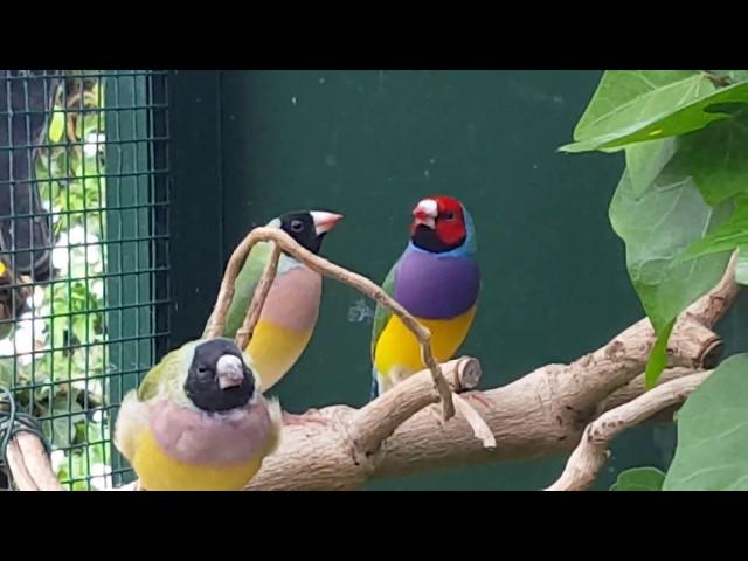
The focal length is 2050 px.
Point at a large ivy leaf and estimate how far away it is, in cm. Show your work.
Position in the image: (664, 249)
Edge pixels: (655, 382), (666, 167)
Apparent size = √((666 − 655)² + (382 − 167)²) = 215 px
Physical size ≈ 9.0 cm
Depth = focal length × physical size / apparent size = 2050 × 9.0 / 215 = 85.8 cm
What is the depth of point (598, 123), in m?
0.918
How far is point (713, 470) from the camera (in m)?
0.783
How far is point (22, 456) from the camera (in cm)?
105.5
